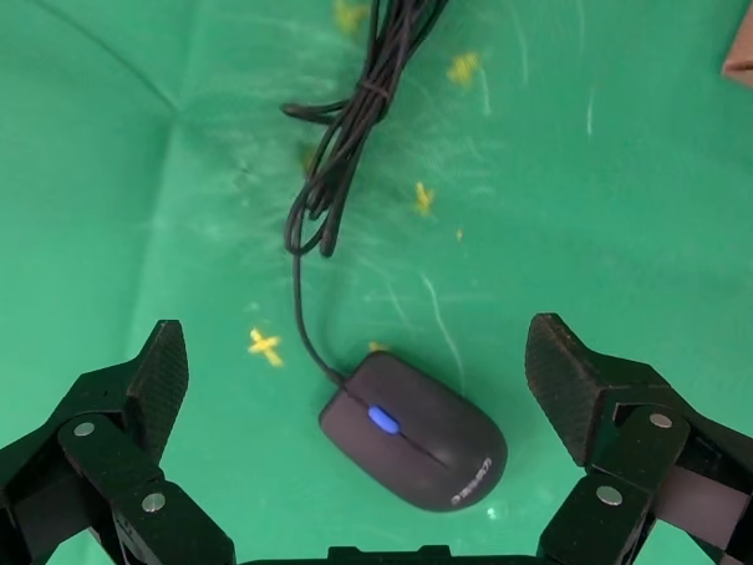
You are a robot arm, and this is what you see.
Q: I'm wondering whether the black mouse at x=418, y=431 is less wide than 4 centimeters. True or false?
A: False.
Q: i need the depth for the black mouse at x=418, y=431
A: 27.0 centimeters.
